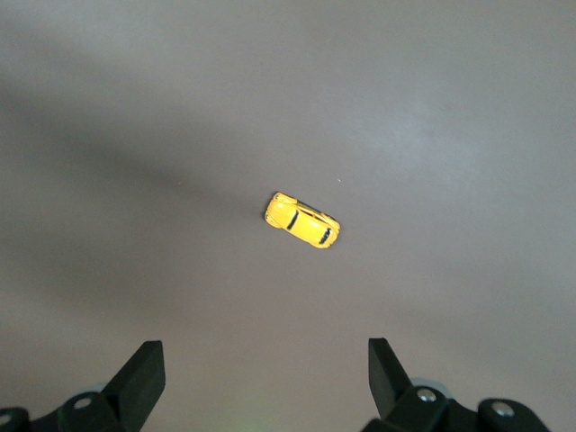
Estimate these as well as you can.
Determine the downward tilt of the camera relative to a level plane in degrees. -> 75°.
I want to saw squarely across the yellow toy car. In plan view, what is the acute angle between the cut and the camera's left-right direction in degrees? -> 65°.
